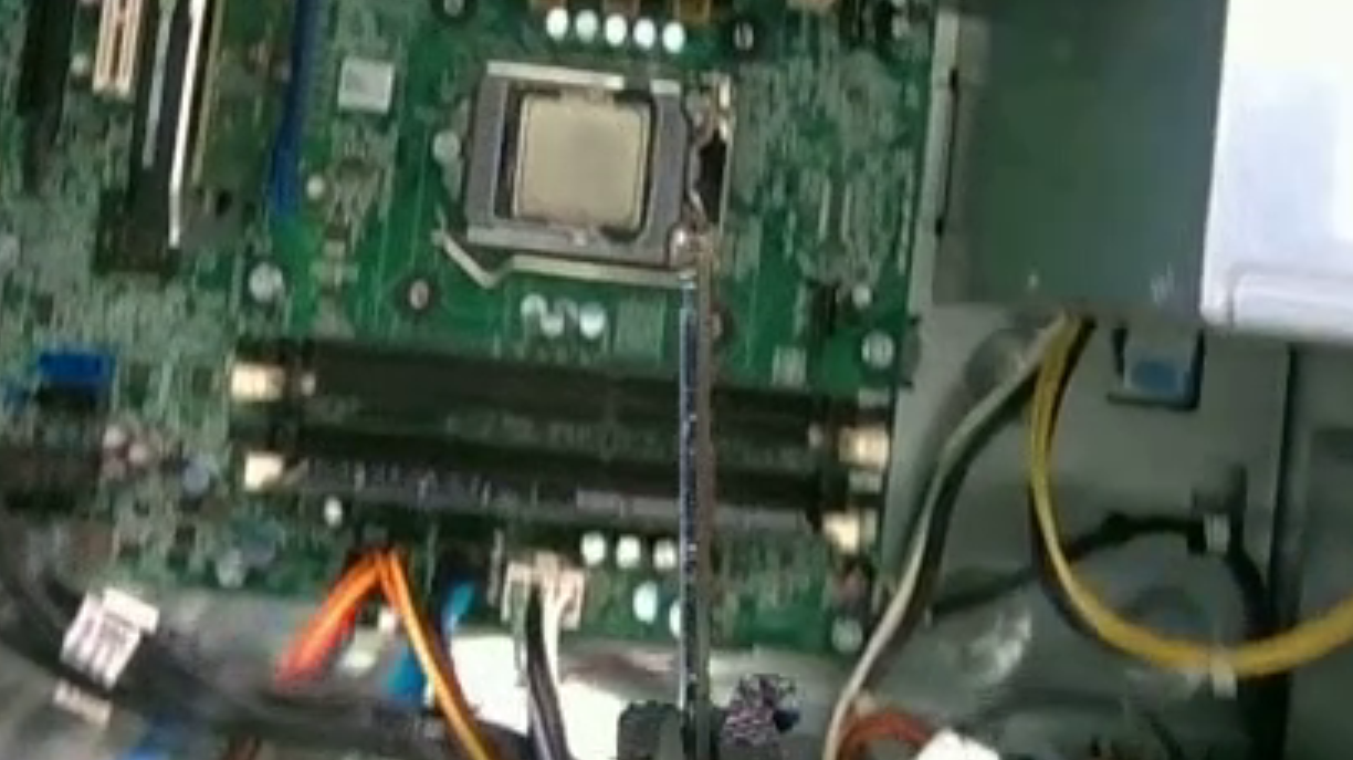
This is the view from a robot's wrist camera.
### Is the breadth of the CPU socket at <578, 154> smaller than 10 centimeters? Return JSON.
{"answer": true}

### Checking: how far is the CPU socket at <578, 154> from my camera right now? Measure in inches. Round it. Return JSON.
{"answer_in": 13}

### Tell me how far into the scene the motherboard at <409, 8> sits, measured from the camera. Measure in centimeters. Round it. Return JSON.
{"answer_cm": 34}

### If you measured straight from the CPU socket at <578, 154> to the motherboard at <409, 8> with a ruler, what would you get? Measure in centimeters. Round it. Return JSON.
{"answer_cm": 6}

